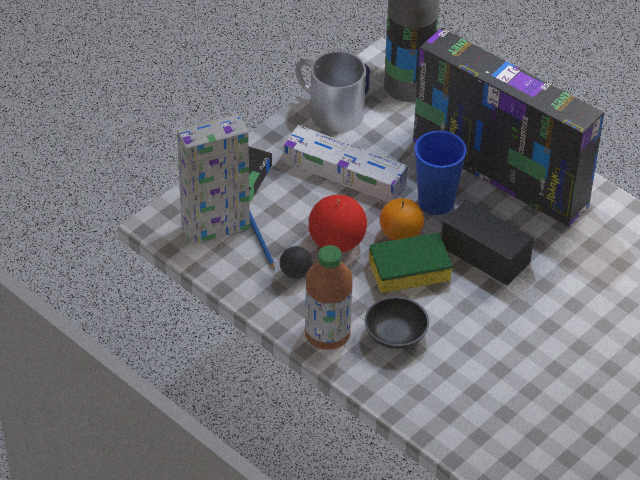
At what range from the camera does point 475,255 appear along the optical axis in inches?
115.42

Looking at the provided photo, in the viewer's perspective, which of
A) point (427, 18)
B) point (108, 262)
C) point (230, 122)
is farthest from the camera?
point (108, 262)

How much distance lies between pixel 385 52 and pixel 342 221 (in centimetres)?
36.2

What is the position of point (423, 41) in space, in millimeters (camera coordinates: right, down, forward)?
(154, -295, 3090)

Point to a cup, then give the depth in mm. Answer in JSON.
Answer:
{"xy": [438, 170], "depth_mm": 2934}

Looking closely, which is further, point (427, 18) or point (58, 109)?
point (58, 109)

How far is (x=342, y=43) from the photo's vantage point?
428.3 cm

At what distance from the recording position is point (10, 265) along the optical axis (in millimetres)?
3854

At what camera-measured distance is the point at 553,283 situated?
293.1 cm

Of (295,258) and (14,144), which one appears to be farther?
(14,144)

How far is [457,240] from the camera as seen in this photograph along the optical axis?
2938 millimetres

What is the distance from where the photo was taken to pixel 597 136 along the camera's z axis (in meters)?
2.92

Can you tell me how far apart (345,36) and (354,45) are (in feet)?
0.11

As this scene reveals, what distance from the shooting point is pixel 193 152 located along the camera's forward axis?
2.83 metres

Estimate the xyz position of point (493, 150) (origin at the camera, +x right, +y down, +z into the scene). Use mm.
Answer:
(251, -130, 3010)

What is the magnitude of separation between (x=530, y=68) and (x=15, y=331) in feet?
5.61

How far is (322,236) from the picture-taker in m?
2.92

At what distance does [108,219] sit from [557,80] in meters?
0.97

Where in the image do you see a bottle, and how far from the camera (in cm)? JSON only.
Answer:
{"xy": [328, 300], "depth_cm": 276.7}
